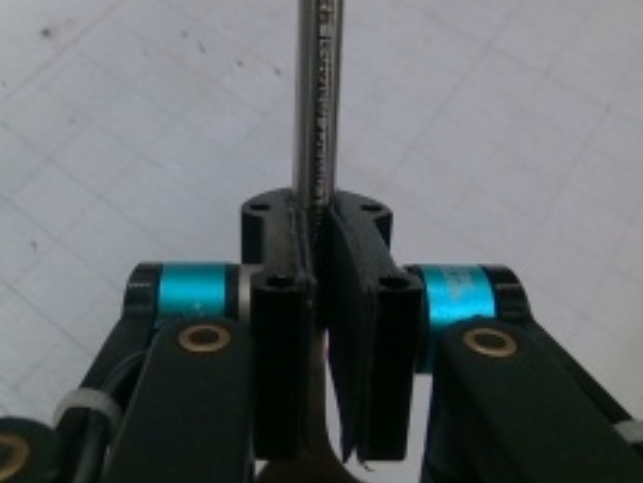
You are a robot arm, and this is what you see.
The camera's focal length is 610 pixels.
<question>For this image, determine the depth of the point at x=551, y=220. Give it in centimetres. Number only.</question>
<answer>20.7</answer>
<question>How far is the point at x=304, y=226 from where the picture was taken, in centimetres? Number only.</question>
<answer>9.8</answer>
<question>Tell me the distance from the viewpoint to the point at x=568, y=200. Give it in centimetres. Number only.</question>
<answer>21.1</answer>
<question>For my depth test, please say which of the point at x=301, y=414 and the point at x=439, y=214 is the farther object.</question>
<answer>point at x=439, y=214</answer>
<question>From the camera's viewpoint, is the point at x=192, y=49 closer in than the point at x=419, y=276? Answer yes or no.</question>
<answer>No</answer>
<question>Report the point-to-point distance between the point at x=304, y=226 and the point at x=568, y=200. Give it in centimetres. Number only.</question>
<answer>14.1</answer>
